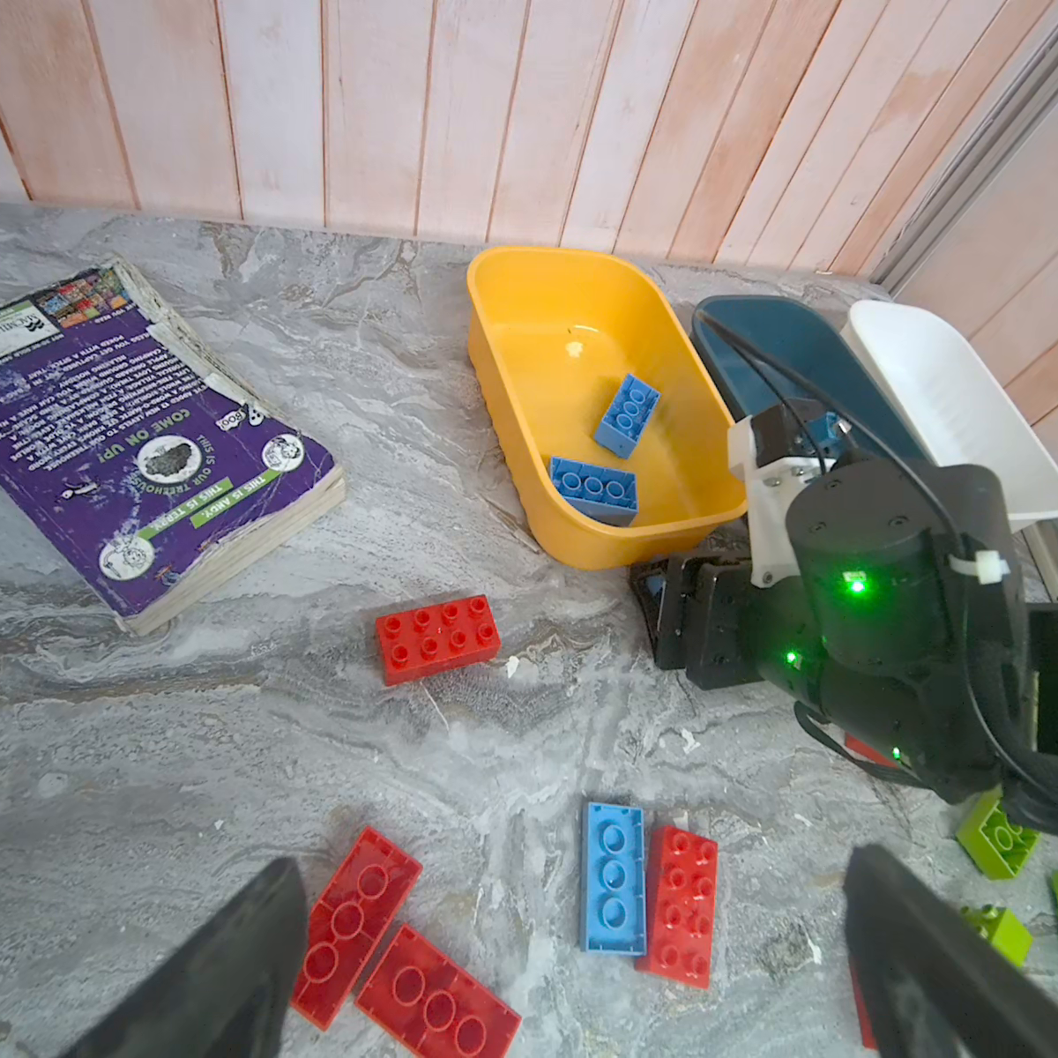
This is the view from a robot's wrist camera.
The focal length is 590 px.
Wiping the photo from its right edge toward its left edge, which gets reached sooner, the blue brick seen at (614, 868) or the studs-up red brick seen at (443, 637)?
Options: the blue brick | the studs-up red brick
Answer: the blue brick
If the studs-up red brick seen at (443, 637) and the blue brick seen at (614, 868) were both pushed leftward across the camera's view, which of the blue brick seen at (614, 868) or the studs-up red brick seen at (443, 637) would be in the lead?
Options: the studs-up red brick | the blue brick
Answer: the studs-up red brick
